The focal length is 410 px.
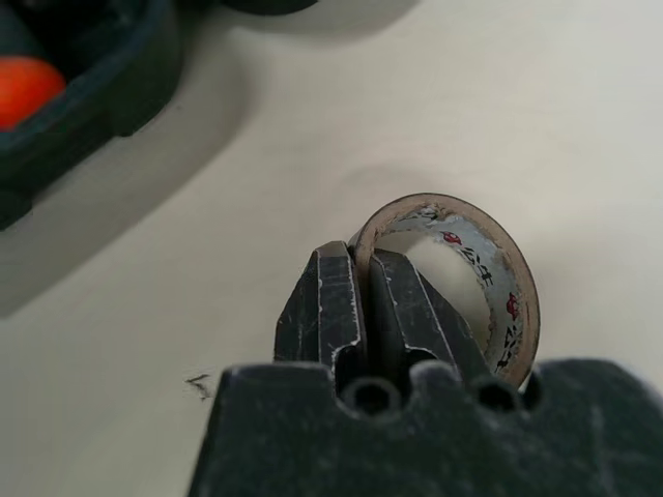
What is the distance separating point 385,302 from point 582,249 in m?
0.071

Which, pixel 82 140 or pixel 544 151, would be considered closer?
pixel 82 140

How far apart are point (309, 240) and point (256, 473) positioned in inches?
2.78

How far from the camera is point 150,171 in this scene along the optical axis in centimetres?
11.7

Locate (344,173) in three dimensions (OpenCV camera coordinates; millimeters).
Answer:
(4, -21, 118)

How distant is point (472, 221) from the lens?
0.112 m

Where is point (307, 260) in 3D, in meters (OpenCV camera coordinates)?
(-0.006, 0.003, 0.108)

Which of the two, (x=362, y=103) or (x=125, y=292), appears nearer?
(x=125, y=292)

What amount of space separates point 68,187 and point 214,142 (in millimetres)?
42

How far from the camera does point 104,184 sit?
0.114 m

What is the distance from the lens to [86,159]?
116 mm

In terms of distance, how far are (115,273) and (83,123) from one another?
0.038m

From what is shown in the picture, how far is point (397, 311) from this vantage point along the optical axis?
0.232 ft

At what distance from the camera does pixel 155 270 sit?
0.357 feet

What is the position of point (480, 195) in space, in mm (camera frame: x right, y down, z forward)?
(42, -15, 116)

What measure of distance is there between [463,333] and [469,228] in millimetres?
51

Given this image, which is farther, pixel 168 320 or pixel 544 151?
pixel 544 151

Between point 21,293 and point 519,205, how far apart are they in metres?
0.135

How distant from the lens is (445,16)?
14.0 cm

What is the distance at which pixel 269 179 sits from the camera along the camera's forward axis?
0.118 metres

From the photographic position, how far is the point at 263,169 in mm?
119
